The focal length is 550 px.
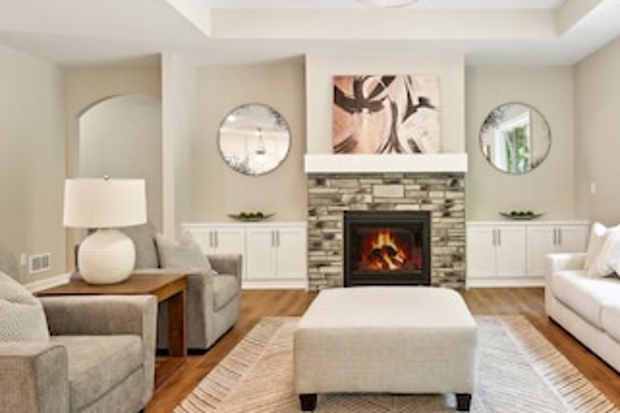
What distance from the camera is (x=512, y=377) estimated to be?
119 inches

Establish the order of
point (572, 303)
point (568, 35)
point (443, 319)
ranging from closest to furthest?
point (443, 319) < point (572, 303) < point (568, 35)

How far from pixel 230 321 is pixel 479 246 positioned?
2.88 m

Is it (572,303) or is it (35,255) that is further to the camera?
(35,255)

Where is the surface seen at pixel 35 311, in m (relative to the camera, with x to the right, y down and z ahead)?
(-1.11, 0.43, 2.49)

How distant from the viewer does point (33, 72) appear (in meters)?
6.19

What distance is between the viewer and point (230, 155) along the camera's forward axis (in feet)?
21.2

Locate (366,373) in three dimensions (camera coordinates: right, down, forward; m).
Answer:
(0.28, 0.79, 2.61)

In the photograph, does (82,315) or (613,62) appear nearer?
(82,315)

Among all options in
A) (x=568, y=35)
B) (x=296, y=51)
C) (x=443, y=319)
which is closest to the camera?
(x=443, y=319)

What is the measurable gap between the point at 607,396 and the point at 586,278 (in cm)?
122

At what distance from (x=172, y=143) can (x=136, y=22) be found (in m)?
1.40

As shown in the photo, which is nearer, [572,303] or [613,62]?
[572,303]

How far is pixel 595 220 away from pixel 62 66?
618 centimetres

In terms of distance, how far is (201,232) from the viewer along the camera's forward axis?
6.17m

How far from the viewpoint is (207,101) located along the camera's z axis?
6.48 metres

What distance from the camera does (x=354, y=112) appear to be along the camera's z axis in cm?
570

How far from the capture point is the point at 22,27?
202 inches

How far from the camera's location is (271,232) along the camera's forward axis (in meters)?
6.09

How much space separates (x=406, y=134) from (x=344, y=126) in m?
0.65

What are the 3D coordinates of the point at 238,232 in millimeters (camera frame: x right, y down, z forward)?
(-724, 271, 6132)

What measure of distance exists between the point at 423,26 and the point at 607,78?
6.34ft

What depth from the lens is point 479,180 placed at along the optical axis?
6.11 metres
